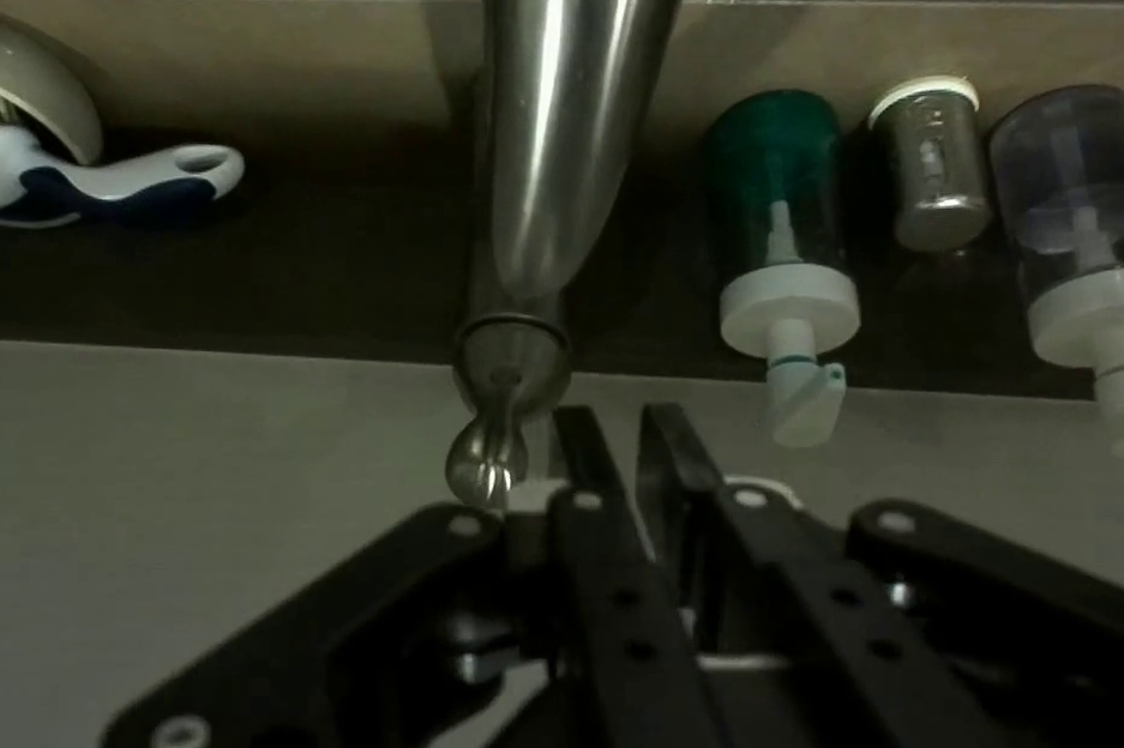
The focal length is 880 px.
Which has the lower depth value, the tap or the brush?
The tap is in front.
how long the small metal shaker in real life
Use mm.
81 mm end to end.
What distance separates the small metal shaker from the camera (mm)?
Approximately 390 mm.
